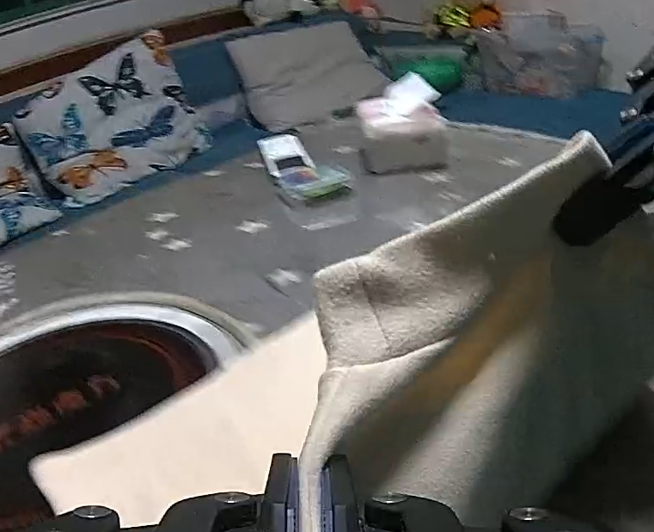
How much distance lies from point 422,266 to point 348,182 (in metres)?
0.46

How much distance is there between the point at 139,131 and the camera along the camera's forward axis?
2079mm

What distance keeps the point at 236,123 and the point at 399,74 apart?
26.81 inches

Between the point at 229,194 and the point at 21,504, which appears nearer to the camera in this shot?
the point at 21,504

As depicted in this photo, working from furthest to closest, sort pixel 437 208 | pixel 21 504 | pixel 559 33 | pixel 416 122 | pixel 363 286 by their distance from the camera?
1. pixel 559 33
2. pixel 416 122
3. pixel 437 208
4. pixel 21 504
5. pixel 363 286

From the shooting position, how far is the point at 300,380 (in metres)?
0.36

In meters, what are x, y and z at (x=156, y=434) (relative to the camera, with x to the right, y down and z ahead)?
(-0.094, 0.092, 0.335)

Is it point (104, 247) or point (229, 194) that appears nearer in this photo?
point (104, 247)

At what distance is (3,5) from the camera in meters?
2.50

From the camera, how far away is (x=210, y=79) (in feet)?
7.77

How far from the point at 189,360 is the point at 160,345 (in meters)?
0.04

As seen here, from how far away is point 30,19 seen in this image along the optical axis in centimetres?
240.0

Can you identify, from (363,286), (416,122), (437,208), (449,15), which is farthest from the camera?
(449,15)

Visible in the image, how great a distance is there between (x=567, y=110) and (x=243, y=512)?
83.70 inches

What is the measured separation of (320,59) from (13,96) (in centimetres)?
121.8

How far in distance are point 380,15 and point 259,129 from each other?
977mm

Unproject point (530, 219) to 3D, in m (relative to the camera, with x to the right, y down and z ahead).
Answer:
(0.068, -0.016, 0.207)

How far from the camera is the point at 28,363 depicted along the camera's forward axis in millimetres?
434

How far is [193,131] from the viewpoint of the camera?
2207mm

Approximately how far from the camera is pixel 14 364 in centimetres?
43.6

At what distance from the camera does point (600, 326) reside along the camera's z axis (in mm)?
236

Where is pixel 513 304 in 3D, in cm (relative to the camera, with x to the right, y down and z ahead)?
(6.1, 1.2, 20.4)
